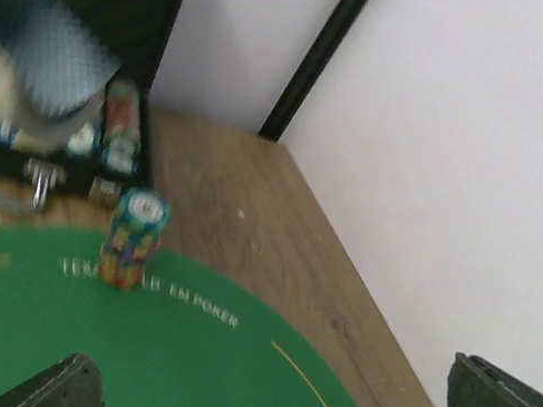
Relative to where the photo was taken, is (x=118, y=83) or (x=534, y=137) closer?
(x=534, y=137)

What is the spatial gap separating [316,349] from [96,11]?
0.47 meters

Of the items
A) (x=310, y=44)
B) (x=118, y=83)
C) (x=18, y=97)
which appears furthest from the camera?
(x=310, y=44)

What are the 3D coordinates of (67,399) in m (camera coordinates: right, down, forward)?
(-0.040, 0.039, 0.084)

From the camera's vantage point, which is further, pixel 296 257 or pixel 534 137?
pixel 296 257

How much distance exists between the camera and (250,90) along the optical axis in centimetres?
76.8

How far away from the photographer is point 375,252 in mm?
585

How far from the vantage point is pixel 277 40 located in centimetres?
71.8

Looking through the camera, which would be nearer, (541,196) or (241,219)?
(541,196)

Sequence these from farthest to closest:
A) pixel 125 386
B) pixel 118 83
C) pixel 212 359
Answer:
pixel 118 83
pixel 212 359
pixel 125 386

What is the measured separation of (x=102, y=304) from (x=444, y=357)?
367 mm

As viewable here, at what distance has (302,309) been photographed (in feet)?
1.56

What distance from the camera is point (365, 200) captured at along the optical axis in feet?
2.02

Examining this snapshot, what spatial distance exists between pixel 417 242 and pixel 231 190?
246 mm

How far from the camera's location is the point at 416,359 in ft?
1.65

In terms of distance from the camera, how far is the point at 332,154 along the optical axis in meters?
0.69

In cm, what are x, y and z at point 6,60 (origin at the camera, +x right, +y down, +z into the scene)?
(-10.5, -5.6, 17.2)

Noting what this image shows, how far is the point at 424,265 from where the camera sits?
0.52 meters

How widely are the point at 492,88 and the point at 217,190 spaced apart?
0.34 meters

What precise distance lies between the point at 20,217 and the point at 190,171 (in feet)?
0.75

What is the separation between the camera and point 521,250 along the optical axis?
0.43 meters

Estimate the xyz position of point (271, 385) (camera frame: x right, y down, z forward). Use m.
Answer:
(0.000, 0.160, 0.374)

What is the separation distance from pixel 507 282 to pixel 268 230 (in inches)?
10.87
